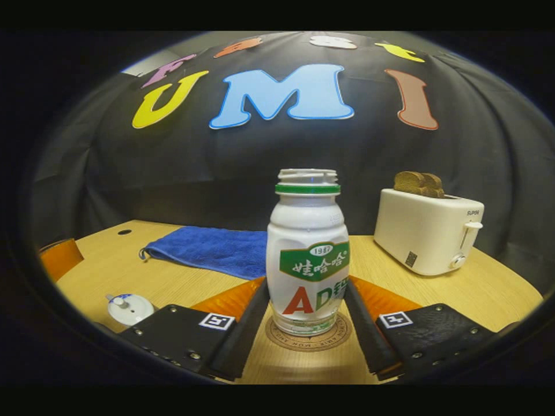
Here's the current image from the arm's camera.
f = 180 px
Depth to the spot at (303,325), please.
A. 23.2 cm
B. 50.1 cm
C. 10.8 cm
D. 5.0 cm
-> C
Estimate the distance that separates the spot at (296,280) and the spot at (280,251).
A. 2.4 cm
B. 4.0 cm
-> A
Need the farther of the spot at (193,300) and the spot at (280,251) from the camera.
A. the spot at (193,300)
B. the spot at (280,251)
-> A
